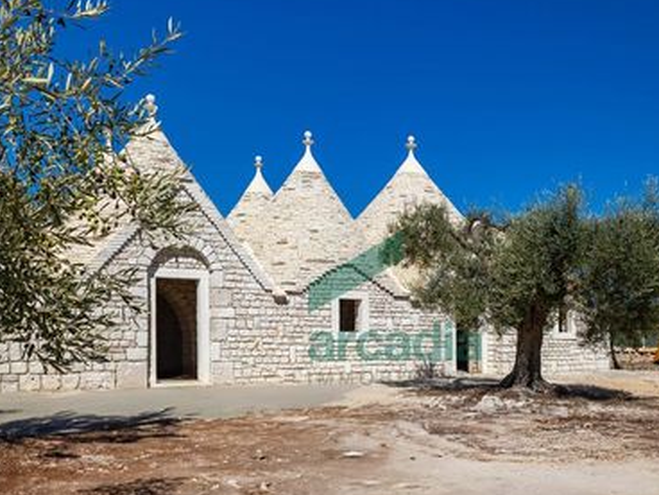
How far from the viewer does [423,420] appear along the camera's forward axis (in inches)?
484

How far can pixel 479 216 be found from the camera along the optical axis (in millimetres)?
17048

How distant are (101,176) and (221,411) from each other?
363 inches

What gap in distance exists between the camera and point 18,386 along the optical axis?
17.1 metres

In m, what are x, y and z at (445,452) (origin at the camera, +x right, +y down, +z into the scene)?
(1.50, 2.66, 9.05)

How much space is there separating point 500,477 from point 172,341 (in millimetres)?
19691

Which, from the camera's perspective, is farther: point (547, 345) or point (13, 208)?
point (547, 345)

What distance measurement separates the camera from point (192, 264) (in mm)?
20244

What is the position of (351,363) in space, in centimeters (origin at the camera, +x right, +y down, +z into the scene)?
(75, 367, 2253)

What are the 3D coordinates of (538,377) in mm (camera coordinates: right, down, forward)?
(4863, 3029, 16214)

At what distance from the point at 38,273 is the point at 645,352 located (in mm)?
33501

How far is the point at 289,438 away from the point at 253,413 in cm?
329

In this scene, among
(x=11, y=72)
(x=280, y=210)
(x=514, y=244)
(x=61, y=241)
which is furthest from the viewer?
(x=280, y=210)

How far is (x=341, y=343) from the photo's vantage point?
22415 millimetres

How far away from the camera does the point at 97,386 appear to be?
1797 cm

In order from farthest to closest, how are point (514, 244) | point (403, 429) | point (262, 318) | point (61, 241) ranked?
point (262, 318) → point (514, 244) → point (403, 429) → point (61, 241)

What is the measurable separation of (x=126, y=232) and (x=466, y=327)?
8947 mm

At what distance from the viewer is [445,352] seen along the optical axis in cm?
2485

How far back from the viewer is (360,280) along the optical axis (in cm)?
2305

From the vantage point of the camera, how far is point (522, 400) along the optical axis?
14636 mm

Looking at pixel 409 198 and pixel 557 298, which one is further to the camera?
pixel 409 198

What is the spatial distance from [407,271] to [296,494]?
19.1 meters
